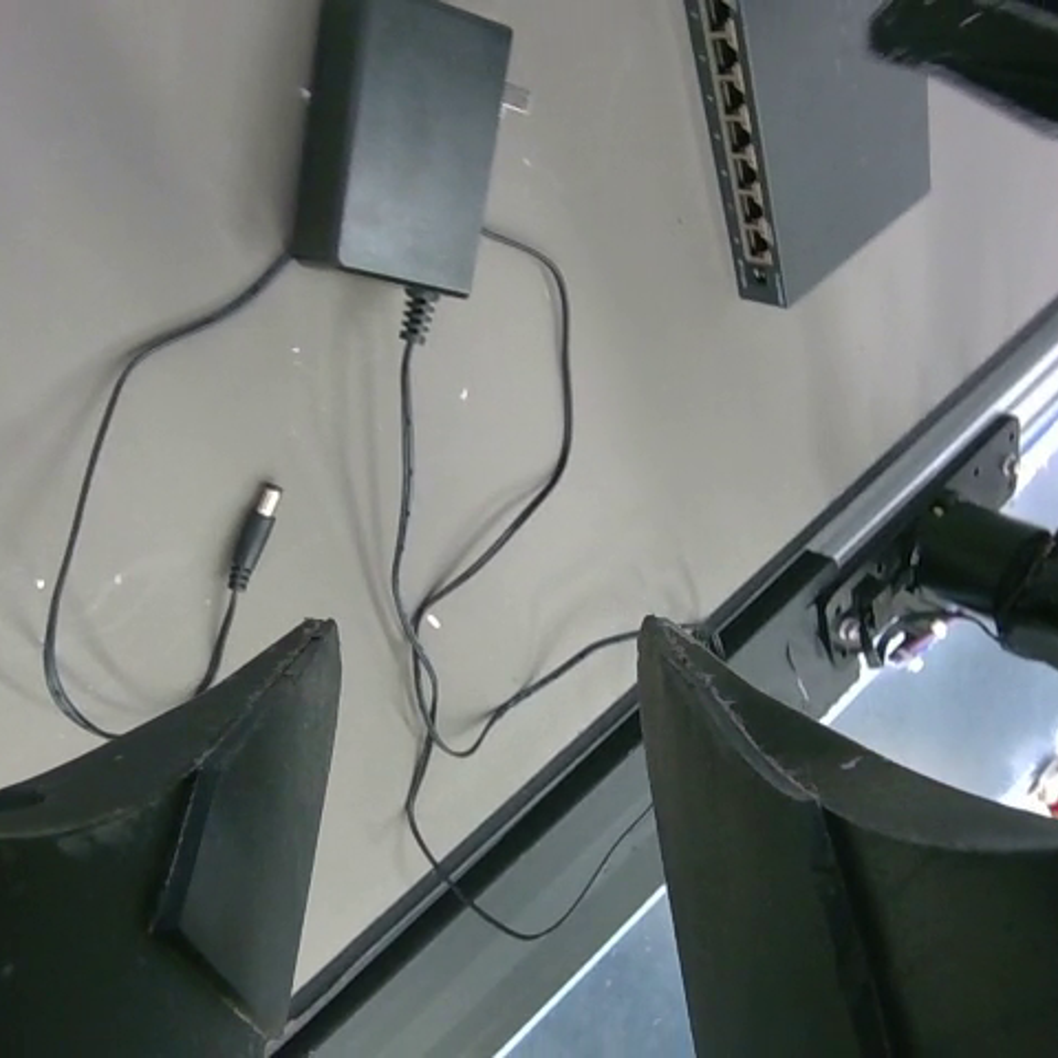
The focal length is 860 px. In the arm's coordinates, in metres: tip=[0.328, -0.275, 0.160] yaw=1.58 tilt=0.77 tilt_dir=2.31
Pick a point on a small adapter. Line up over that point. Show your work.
Small adapter: pixel (408, 71)
Where the gripper would land: (211, 447)
Error right in the image: about 0.052 m
Error up in the image: about 0.101 m
Image right, in the arm's axes = (cos(yaw), sin(yaw)) = (cos(1.58), sin(1.58)) = (-0.009, 1.000)
Image up, in the arm's axes = (-sin(yaw), cos(yaw)) = (-1.000, -0.009)
Move = error right * image right + error up * image up = 0.052 * (-0.009, 1.000) + 0.101 * (-1.000, -0.009) = (-0.101, 0.051) m
New position = tip + move = (0.328, -0.275) + (-0.101, 0.051) = (0.227, -0.224) m
Distance to move = sqrt((-0.101)^2 + 0.051^2) = 0.113 m
Lined up to begin with (within 0.02 m)? 0.113 >= 0.02, so no
